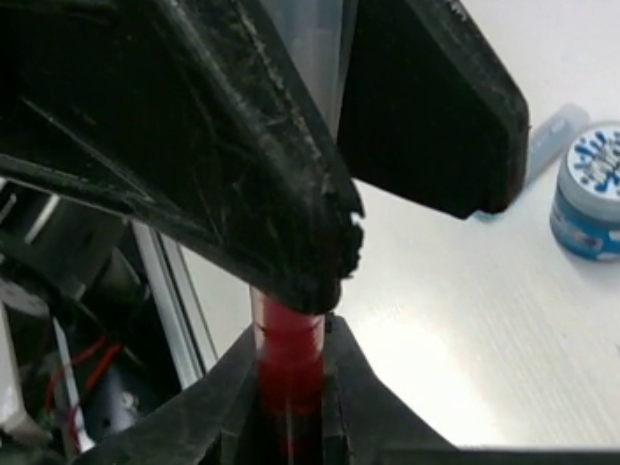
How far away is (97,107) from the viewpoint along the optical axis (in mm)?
84

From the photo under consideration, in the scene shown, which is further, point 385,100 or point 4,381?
point 4,381

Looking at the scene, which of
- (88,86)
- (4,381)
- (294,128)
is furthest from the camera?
(4,381)

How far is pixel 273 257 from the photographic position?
2.60 inches

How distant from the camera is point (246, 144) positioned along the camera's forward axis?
0.206 ft

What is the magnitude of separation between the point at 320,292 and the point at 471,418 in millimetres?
385

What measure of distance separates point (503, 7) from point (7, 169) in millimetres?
579

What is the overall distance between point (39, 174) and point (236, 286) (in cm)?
41.7

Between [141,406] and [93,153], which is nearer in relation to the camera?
[93,153]

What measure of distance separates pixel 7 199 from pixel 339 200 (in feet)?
1.19

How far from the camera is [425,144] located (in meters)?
0.08

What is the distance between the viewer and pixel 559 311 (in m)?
0.45

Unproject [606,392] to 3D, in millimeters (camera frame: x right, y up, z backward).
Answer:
(181, -97, -412)

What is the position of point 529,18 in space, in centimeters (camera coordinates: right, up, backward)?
(18.8, 18.4, -58.7)

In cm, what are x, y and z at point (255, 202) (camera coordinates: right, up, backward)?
(-0.5, 0.3, -6.5)

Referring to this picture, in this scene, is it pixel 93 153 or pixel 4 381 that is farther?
pixel 4 381

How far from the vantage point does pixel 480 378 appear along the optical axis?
1.417 ft

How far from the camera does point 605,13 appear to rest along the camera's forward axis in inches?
22.64

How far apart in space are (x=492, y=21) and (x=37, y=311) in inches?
17.06

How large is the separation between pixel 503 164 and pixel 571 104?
0.51 metres

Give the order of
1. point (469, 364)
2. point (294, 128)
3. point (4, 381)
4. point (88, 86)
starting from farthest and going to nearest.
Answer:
point (4, 381), point (469, 364), point (88, 86), point (294, 128)

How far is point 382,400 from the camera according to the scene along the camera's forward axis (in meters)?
0.09

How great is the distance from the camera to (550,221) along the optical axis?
0.48 m
